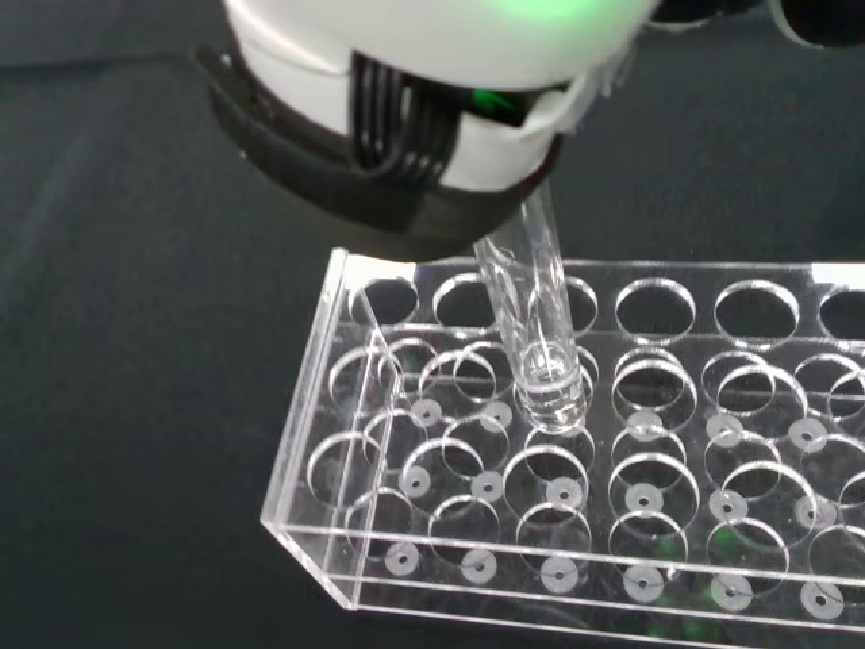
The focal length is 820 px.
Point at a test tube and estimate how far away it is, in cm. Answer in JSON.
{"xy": [521, 256], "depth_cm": 16.4}
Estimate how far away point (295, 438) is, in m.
0.20
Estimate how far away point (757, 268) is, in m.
0.21
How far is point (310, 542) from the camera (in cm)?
21.0
